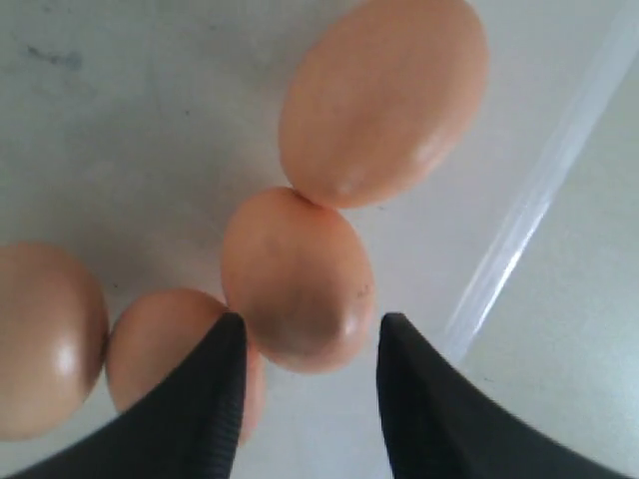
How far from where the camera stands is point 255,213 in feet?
0.42

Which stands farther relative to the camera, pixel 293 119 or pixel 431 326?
pixel 431 326

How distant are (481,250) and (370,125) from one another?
92mm

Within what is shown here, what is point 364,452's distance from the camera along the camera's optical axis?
211 millimetres

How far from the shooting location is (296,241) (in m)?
0.12

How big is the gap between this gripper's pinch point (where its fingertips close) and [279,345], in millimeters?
10

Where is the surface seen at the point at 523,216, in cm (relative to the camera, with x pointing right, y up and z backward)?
(7.3, 0.1, -17.6)

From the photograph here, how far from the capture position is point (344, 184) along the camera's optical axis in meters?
0.12

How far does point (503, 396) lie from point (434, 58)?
159mm

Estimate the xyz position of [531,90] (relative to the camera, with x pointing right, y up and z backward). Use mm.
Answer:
(68, 41, -158)

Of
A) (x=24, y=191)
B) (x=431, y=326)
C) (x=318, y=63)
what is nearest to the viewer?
(x=318, y=63)

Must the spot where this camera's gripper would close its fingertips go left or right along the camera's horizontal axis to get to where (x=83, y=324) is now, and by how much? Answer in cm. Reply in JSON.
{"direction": "left", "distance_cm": 6.2}

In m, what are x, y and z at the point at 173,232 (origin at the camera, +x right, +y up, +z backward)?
(-0.046, -0.004, -0.158)

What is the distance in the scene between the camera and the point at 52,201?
149 mm

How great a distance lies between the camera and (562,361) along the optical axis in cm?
20.6

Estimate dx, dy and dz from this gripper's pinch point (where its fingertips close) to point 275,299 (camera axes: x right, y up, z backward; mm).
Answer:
(-10, 12, 0)

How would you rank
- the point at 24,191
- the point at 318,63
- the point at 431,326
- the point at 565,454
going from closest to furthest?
the point at 565,454 → the point at 318,63 → the point at 24,191 → the point at 431,326

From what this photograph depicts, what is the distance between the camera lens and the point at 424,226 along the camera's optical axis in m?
0.17

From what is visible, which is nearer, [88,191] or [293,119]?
[293,119]

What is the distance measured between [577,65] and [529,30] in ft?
0.07

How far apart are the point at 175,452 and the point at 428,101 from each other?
83 millimetres

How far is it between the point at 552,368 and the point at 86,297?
181 millimetres

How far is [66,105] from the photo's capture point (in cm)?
13.8

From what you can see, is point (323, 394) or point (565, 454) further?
point (323, 394)

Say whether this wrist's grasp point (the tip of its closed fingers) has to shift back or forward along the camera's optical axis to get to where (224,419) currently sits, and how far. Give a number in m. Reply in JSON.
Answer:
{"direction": "back", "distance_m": 0.030}

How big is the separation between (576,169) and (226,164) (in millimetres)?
119

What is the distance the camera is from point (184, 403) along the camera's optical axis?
78 millimetres
